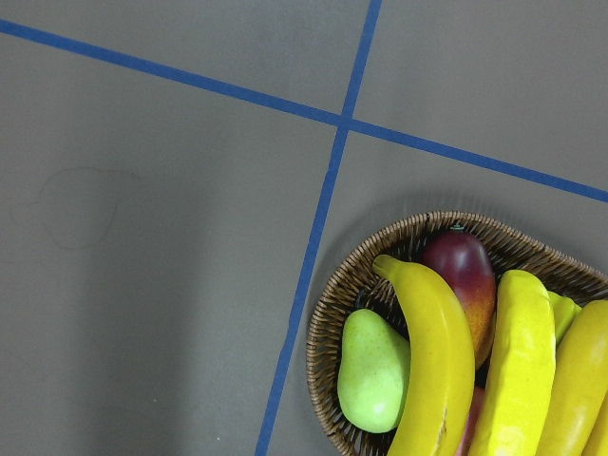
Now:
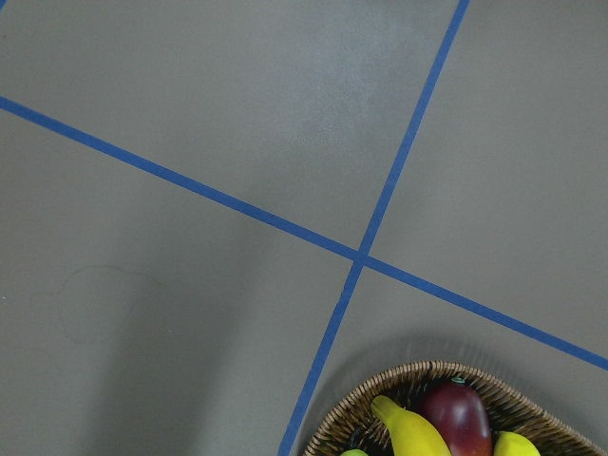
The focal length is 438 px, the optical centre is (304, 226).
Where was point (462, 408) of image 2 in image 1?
[463, 253]
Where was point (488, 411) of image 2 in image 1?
[490, 256]
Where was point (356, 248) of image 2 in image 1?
[339, 112]
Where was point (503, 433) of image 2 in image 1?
[506, 272]
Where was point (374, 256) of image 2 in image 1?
[359, 118]
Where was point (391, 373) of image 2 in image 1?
[389, 230]
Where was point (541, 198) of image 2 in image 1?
[532, 29]
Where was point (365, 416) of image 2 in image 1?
[368, 278]
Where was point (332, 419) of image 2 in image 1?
[334, 282]
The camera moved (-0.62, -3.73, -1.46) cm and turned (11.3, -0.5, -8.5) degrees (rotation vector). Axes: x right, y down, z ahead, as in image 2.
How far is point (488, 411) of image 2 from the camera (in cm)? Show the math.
In image 1: (490, 256)
Lens distortion: small
Corrected for the turn = (490, 256) rotated by (-11.3, 0.5, 8.5) degrees = (489, 374)
Shift in y = 374 − 411 = -37 px
Pixels from centre = 374 − 226 = 148 px
Depth = (focal length × move down − pixels from centre × move ahead) ÷ shift = (438 × (-3.73) − 148 × (-1.46)) ÷ (-37) = (-1633.74 − (-216.08)) ÷ (-37) = -1417.66 ÷ (-37) = 38.3 cm
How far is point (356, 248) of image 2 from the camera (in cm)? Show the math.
In image 1: (339, 112)
Lens distortion: small
Corrected for the turn = (339, 112) rotated by (-11.3, 0.5, 8.5) degrees = (351, 207)
Shift in y = 207 − 248 = -41 px
Pixels from centre = 207 − 226 = -19 px
Depth = (focal length × move down − pixels from centre × move ahead) ÷ shift = (438 × (-3.73) − (-19) × (-1.46)) ÷ (-41) = (-1633.74 − 27.74) ÷ (-41) = -1661.48 ÷ (-41) = 40.5 cm
